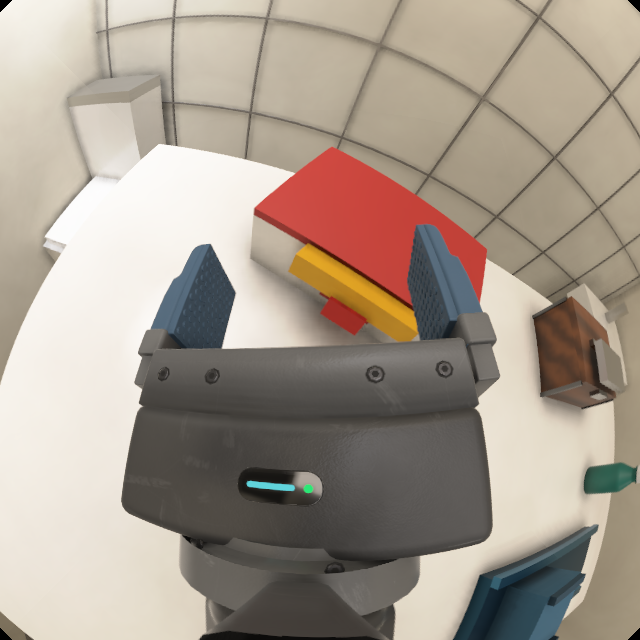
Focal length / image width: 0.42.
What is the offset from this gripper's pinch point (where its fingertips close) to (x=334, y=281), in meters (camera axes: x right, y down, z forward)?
(0.013, 0.003, 0.049)

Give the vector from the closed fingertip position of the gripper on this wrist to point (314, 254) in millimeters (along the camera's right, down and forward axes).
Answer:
(-1, -17, 56)

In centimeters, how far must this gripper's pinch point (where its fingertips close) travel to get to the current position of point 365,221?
10.3

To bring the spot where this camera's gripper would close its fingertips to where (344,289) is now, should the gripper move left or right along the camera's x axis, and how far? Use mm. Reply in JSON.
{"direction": "right", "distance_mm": 19}

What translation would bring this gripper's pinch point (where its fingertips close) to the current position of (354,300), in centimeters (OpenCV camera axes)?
(2.6, 1.6, 5.2)

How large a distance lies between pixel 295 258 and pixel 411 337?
0.319 ft

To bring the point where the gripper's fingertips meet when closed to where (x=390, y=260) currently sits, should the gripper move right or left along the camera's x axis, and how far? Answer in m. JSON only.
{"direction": "right", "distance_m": 0.057}

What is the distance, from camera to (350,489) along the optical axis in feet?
0.156

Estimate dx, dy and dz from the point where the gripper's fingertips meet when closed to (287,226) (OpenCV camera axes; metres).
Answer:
(-0.021, -0.039, 0.058)

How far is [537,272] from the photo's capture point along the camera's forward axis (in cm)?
90.7

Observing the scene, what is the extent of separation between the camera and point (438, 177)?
718mm

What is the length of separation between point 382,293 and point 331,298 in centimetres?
3.8

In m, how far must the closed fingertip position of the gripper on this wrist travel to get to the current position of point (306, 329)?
0.112

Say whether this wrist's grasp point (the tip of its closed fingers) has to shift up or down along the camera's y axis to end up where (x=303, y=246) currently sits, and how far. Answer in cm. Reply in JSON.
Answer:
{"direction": "up", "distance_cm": 2.6}

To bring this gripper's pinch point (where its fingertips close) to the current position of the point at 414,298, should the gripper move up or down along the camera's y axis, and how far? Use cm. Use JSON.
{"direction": "down", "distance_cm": 1.9}

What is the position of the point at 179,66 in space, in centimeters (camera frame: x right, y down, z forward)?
(-43.6, -78.7, 47.8)

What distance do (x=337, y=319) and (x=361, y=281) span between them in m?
0.032

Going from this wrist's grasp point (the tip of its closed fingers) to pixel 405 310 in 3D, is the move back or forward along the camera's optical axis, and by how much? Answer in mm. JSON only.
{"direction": "forward", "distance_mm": 60}

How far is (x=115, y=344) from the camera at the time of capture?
0.181 metres

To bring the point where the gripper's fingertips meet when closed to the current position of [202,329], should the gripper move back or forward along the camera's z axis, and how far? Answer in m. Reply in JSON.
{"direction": "back", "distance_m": 0.018}
